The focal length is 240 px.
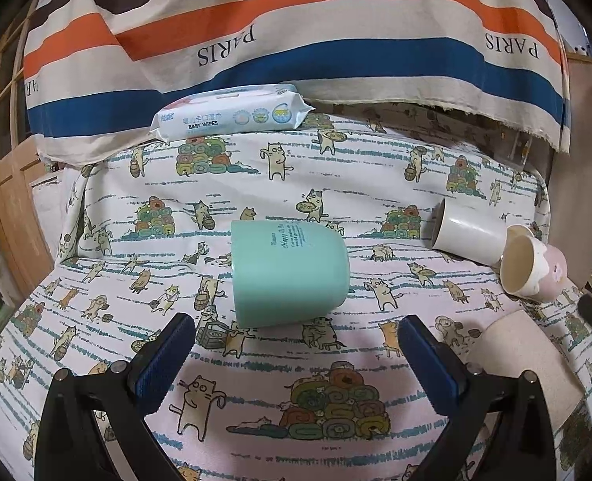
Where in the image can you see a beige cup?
[529,345]

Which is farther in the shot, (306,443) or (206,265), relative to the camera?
(206,265)

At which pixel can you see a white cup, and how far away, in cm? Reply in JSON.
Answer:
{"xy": [468, 235], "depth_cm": 27.4}

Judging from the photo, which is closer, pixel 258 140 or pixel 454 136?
pixel 258 140

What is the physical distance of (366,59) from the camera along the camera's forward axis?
27.0cm

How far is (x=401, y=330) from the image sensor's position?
0.103 m

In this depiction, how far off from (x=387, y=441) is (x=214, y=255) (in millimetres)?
283

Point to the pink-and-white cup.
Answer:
(533, 266)

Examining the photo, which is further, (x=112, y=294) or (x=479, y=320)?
(x=112, y=294)

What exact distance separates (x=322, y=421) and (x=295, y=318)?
0.277 feet

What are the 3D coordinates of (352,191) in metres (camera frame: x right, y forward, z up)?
(0.078, 0.324, 0.068)

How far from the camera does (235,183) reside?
308mm

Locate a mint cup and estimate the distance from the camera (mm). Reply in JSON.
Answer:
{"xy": [288, 274], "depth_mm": 165}

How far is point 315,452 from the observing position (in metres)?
0.108

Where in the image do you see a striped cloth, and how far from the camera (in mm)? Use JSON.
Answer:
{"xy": [296, 43], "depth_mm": 272}

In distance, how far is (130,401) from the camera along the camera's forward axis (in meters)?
0.047

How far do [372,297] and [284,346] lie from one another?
0.362ft

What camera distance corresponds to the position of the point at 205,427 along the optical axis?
0.387 ft

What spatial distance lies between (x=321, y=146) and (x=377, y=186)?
0.099m

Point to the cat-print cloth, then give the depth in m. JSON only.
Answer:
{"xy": [256, 445], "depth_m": 0.111}

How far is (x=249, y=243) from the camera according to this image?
165 millimetres

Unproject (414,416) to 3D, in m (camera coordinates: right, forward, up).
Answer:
(0.086, 0.124, -0.127)

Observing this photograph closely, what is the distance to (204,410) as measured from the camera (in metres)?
0.130
